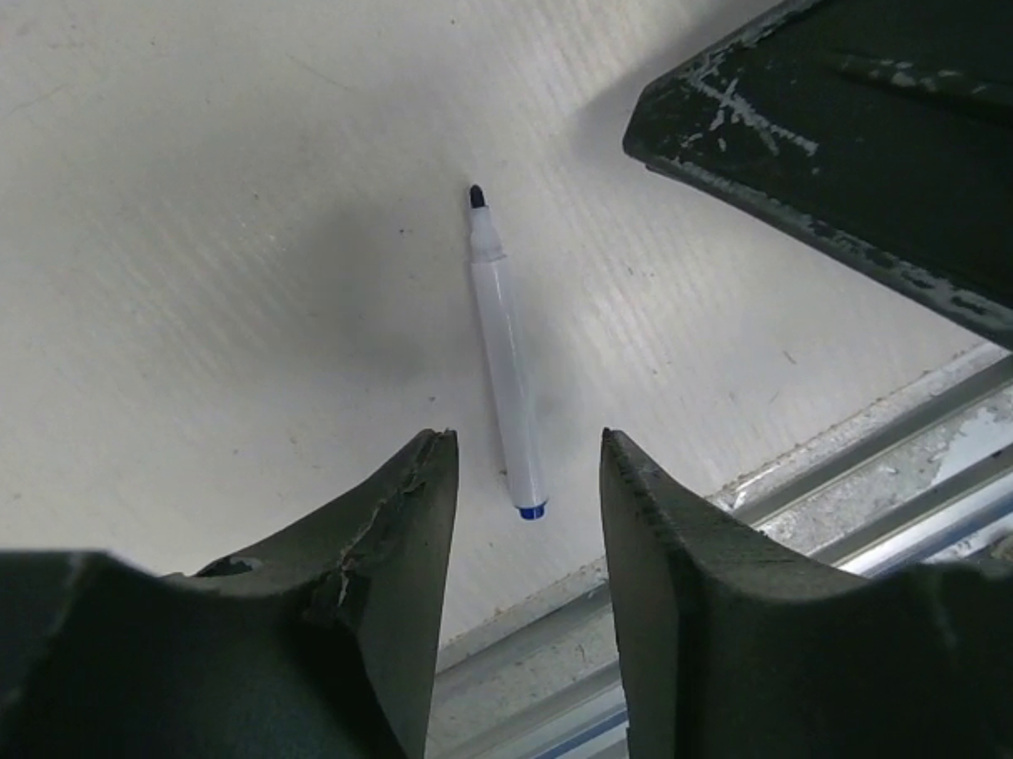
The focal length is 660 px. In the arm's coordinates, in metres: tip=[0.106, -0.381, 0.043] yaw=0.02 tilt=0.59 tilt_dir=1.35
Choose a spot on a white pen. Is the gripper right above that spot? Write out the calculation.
White pen: pixel (516, 417)
Where the gripper would land: (513, 404)
Error right in the image ≈ 0.000 m
Error up in the image ≈ -0.004 m
Image right, in the arm's axes = (cos(yaw), sin(yaw)) = (cos(0.02), sin(0.02)) = (1.000, 0.020)
Image up, in the arm's axes = (-sin(yaw), cos(yaw)) = (-0.020, 1.000)
Move = error right × image right + error up × image up = 0.000 × (1.000, 0.020) + (-0.004) × (-0.020, 1.000) = (0.000, -0.004) m
Target = tip + move = (0.106, -0.381) + (0.000, -0.004) = (0.106, -0.385) m
Length of the move = √(0.000² + (-0.004)²) = 0.004 m
Lined up (within 0.02 m)? 0.004 < 0.02, so yes
